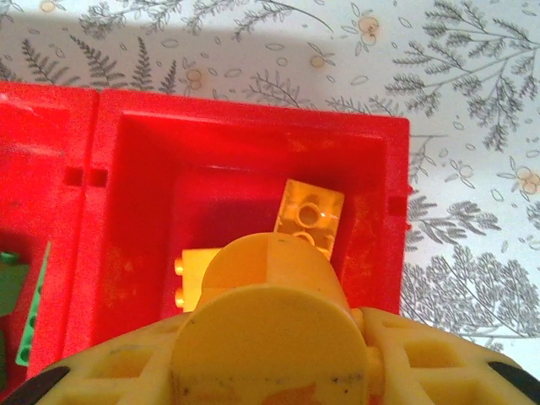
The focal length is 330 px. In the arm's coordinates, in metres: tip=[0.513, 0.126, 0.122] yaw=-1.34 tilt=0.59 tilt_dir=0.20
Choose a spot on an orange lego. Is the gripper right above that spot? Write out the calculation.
Orange lego: at (310, 208)
Going straight down, the gripper lands at: (276, 327)
Error right in the picture ≈ 0.021 m
Error up in the picture ≈ 0.044 m
Picture right, in the arm's axes = (cos(yaw), sin(yaw)) = (cos(-1.34), sin(-1.34)) = (0.229, -0.973)
Picture up, in the arm's axes = (-sin(yaw), cos(yaw)) = (0.973, 0.229)
Move = error right × picture right + error up × picture up = 0.021 × (0.229, -0.973) + 0.044 × (0.973, 0.229) = (0.048, -0.010) m
Target = tip + move = (0.513, 0.126) + (0.048, -0.010) = (0.561, 0.116) m
Distance to move = √(0.048² + (-0.010)²) = 0.049 m
Lined up (within 0.02 m)? 0.049 ≥ 0.02, so no
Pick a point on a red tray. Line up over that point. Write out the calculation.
Red tray: at (182, 173)
Going straight down, the gripper lands at: (276, 327)
Error right in the picture ≈ -0.052 m
Error up in the picture ≈ 0.069 m
Picture right, in the arm's axes = (cos(yaw), sin(yaw)) = (cos(-1.34), sin(-1.34)) = (0.229, -0.973)
Picture up, in the arm's axes = (-sin(yaw), cos(yaw)) = (0.973, 0.229)
Move = error right × picture right + error up × picture up = -0.052 × (0.229, -0.973) + 0.069 × (0.973, 0.229) = (0.055, 0.066) m
Target = tip + move = (0.513, 0.126) + (0.055, 0.066) = (0.568, 0.192) m
Distance to move = √(0.055² + 0.066²) = 0.086 m
Lined up before the move (within 0.02 m)? 0.086 ≥ 0.02, so no
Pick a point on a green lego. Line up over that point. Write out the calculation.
Green lego: at (23, 353)
Going straight down, the gripper lands at: (276, 327)
Error right in the picture ≈ -0.128 m
Error up in the picture ≈ -0.028 m
Picture right, in the arm's axes = (cos(yaw), sin(yaw)) = (cos(-1.34), sin(-1.34)) = (0.229, -0.973)
Picture up, in the arm's axes = (-sin(yaw), cos(yaw)) = (0.973, 0.229)
Move = error right × picture right + error up × picture up = -0.128 × (0.229, -0.973) + (-0.028) × (0.973, 0.229) = (-0.057, 0.118) m
Target = tip + move = (0.513, 0.126) + (-0.057, 0.118) = (0.456, 0.244) m
Distance to move = √((-0.057)² + 0.118²) = 0.131 m
Lined up before the move (within 0.02 m)? 0.131 ≥ 0.02, so no
